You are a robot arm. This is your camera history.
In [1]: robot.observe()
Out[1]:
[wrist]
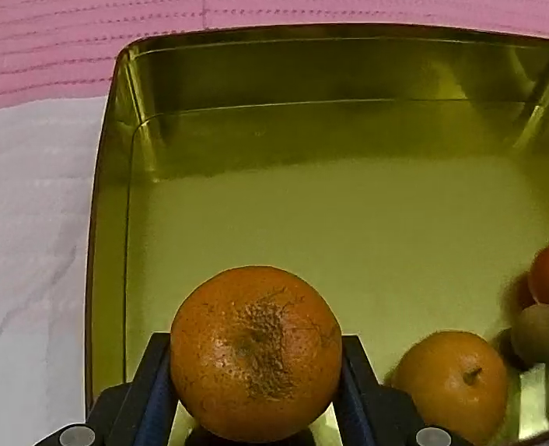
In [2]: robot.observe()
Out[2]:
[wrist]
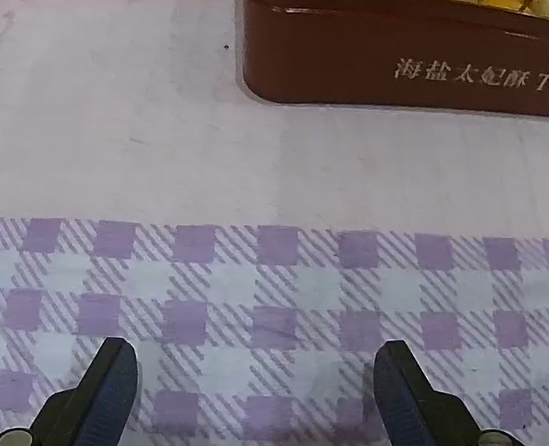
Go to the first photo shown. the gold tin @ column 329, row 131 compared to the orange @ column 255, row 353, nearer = orange
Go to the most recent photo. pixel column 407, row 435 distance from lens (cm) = 8.8
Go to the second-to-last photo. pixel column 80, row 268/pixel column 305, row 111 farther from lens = pixel column 305, row 111
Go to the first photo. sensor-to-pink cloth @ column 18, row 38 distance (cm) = 26.5
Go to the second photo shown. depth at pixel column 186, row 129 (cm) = 16.7
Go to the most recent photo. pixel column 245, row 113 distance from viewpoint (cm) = 17.1
